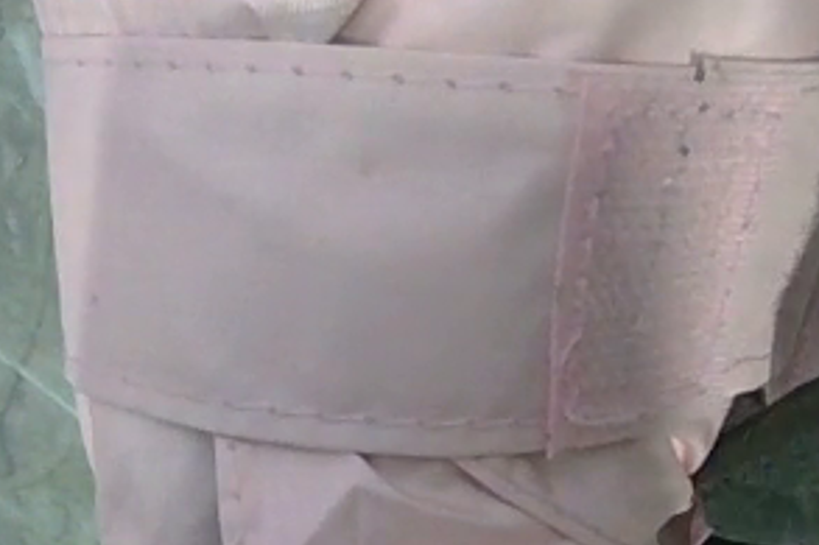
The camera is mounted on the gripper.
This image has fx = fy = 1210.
Query: open gripper how much for the pale pink strap seen at <423, 255>? In mm, please.
Result: Around 29 millimeters
Query: How much distance separates the camera from the pale pink strap seen at <423, 255>? In mm, please.
Result: Around 88 millimeters
Query: The pale pink strap seen at <423, 255> — real length? In mm, please.
Result: Around 62 millimeters
